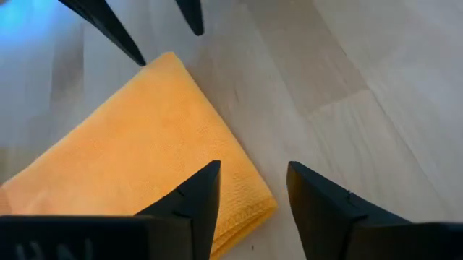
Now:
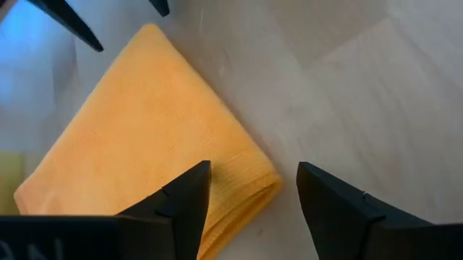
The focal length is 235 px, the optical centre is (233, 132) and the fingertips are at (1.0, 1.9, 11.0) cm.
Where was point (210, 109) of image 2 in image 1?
[219, 136]
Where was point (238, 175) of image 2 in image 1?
[241, 197]
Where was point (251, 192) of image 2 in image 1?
[253, 212]
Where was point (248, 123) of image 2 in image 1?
[250, 153]
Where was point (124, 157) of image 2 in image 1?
[130, 169]
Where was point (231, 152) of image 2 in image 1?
[236, 176]
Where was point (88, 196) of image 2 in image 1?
[85, 200]
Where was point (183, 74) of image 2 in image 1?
[197, 100]
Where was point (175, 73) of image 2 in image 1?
[190, 98]
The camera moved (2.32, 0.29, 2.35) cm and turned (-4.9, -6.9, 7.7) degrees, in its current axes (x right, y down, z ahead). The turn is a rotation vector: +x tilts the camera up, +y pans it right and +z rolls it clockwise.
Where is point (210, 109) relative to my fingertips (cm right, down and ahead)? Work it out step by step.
Match in image 1: (219, 136)
Lens distortion: small
Corrected for the turn = (219, 136) rotated by (4.9, 6.9, -7.7) degrees = (247, 116)
Disparity in x = 247 - 210 = 37 px
Pixels from centre = 247 - 233 = 14 px
Depth = (focal length × move right - pixels from centre × move ahead) / disparity = (235 × 2.32 - 14 × 2.35) / 37 = (545.2 - 32.9) / 37 = 512.3 / 37 = 13.8 cm
Right of the camera = (x - centre x) × depth / focal length = (210 - 233) × 13.8 / 235 = -1.4 cm
Down from the camera = (y - centre y) × depth / focal length = (109 - 132) × 13.8 / 235 = -1.4 cm
From the fingertips = (right, down, depth) - fingertips = (-1.4, -1.4, 13.8) - (1.0, 1.9, 11.0) = (-2.4, -3.3, 2.8) cm
Between the fingers? no
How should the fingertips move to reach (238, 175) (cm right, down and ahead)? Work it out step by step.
Match in image 1: (241, 197)
Lens distortion: small
Corrected for the turn = (241, 197) rotated by (4.9, 6.9, -7.7) degrees = (276, 173)
Disparity in x = 276 - 238 = 38 px
Pixels from centre = 276 - 233 = 43 px
Depth = (focal length × move right - pixels from centre × move ahead) / disparity = (235 × 2.32 - 43 × 2.35) / 38 = (545.2 - 101.05) / 38 = 444.15 / 38 = 11.7 cm
Right of the camera = (x - centre x) × depth / focal length = (238 - 233) × 11.7 / 235 = 0.2 cm
Down from the camera = (y - centre y) × depth / focal length = (175 - 132) × 11.7 / 235 = 2.1 cm
From the fingertips = (right, down, depth) - fingertips = (0.2, 2.1, 11.7) - (1.0, 1.9, 11.0) = (-0.8, 0.2, 0.7) cm
Between the fingers? maybe
